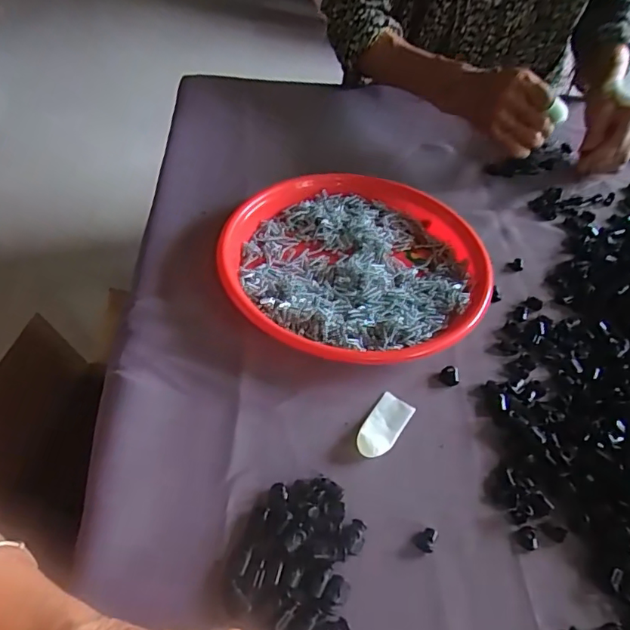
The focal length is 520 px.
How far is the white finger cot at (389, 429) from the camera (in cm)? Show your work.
Edges: (400, 399), (364, 457)
Actual size ≈ 5.0 cm
Size in pixels = √((400 - 364)² + (457 - 399)²) = 68 px
Distance from the camera = focal length · actual size / size in pixels = 520 · 5.0 / 68 = 38.2 cm
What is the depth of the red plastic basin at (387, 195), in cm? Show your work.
Edges: (215, 264), (492, 266)
Actual size ≈ 25.3 cm
Size in pixels = √((492 - 215)² + (266 - 264)²) = 277 px
Distance from the camera = focal length · actual size / size in pixels = 520 · 25.3 / 277 = 47.5 cm
